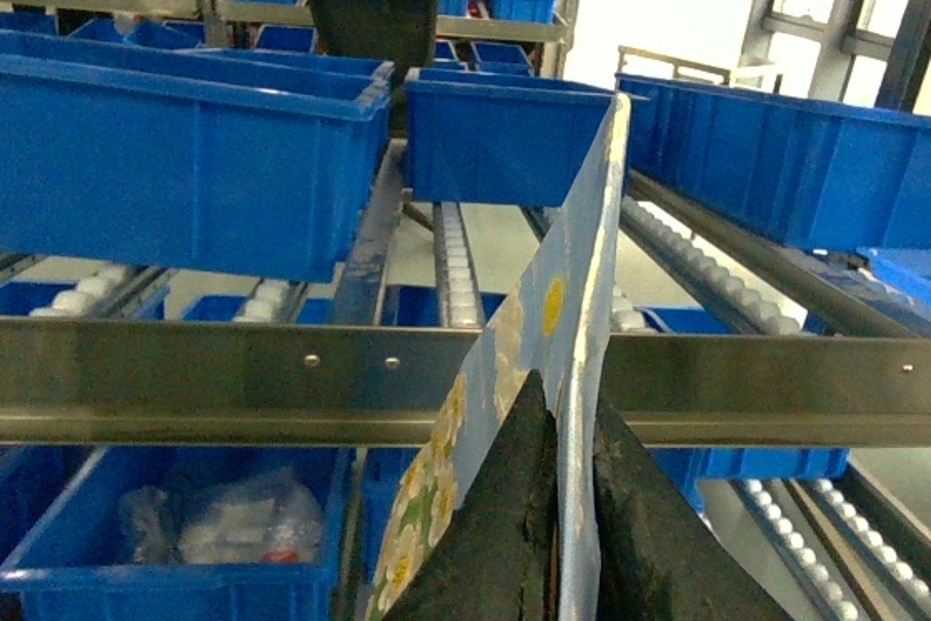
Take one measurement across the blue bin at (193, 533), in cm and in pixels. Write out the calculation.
Physical span ≈ 35.9 cm
Edges: (30, 533), (340, 533)
Span in pixels = 340 − 30 = 310 px
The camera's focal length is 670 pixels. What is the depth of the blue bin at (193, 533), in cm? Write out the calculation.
Depth = focal length × physical span / span in pixels = 670 × 35.9 / 310 = 77.6 cm
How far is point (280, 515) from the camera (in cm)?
104.9
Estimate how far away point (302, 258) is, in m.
0.623
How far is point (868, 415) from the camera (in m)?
0.567
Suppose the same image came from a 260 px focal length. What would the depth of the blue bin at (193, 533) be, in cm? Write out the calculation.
Depth = focal length × physical span / span in pixels = 260 × 35.9 / 310 = 30.1 cm
